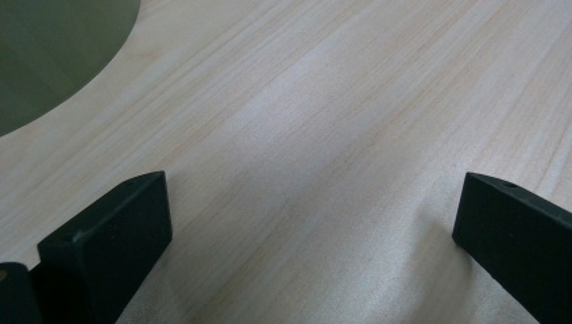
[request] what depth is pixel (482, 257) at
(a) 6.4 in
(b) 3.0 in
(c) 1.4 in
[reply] b
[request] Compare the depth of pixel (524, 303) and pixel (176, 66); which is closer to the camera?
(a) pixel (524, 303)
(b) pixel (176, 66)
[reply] a
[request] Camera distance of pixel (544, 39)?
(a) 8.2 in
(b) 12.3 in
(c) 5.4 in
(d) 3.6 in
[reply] c
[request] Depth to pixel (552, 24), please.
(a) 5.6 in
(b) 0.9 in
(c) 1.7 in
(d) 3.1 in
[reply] a
